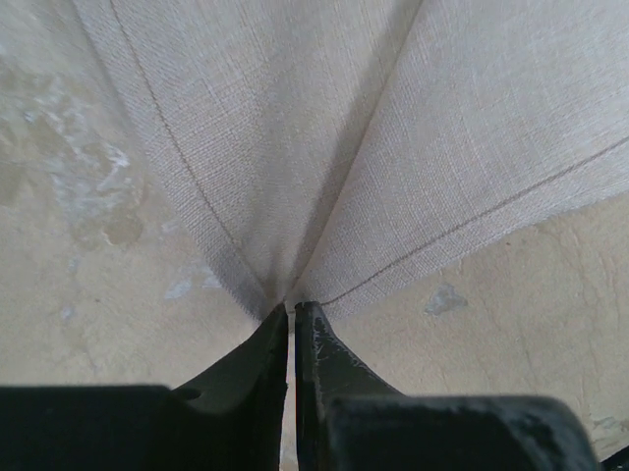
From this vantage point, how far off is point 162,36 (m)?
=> 0.116
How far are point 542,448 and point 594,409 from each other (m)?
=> 0.248
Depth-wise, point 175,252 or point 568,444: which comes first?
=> point 568,444
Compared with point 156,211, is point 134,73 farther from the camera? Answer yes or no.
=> no
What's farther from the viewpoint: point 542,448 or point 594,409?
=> point 594,409
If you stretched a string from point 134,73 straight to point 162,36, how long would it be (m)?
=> 0.013
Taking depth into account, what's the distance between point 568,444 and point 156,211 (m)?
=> 0.134
